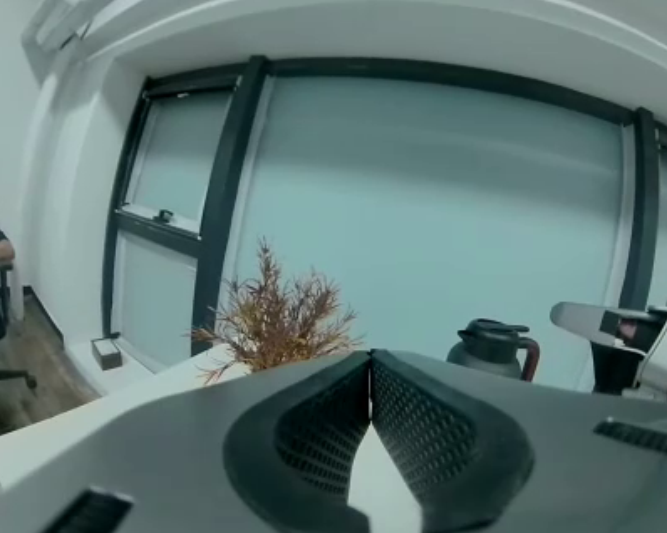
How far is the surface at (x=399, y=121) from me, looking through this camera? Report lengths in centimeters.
Roughly 84.0 centimeters from the viewpoint.

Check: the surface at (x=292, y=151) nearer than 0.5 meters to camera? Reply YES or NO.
NO

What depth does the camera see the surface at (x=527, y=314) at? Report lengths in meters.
Close to 0.765 meters.

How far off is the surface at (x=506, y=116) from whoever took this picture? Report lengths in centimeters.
It's roughly 70.0 centimeters from the lens.

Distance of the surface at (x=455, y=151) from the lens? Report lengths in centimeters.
Depth: 78.7 centimeters.

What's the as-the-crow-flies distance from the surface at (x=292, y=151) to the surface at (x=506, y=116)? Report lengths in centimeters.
Just about 88.1 centimeters.

